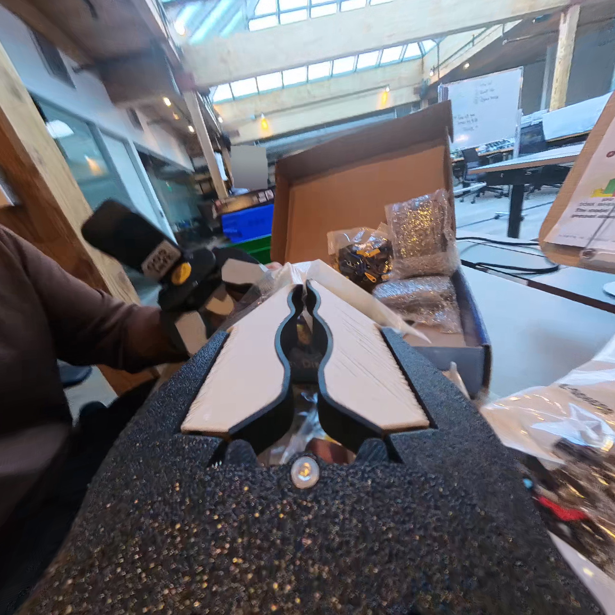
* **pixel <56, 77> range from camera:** 301.3cm
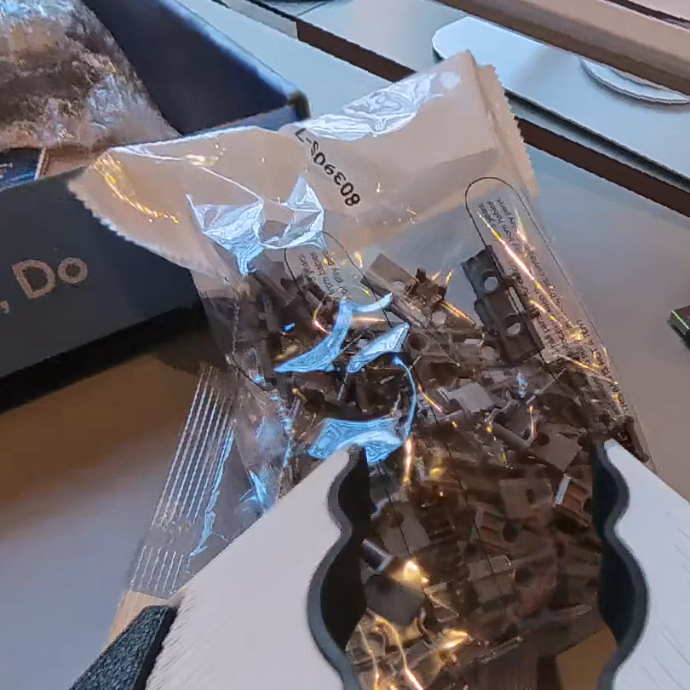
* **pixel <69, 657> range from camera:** 19.4cm
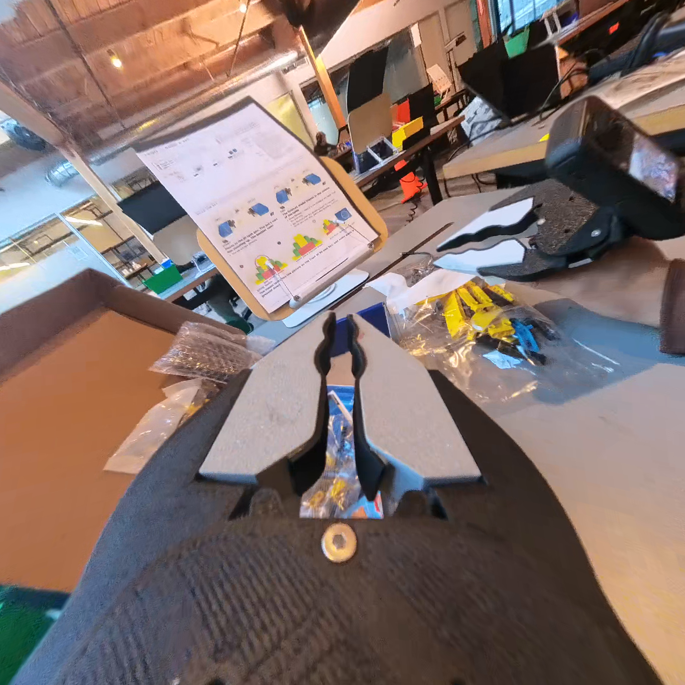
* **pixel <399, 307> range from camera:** 40.0cm
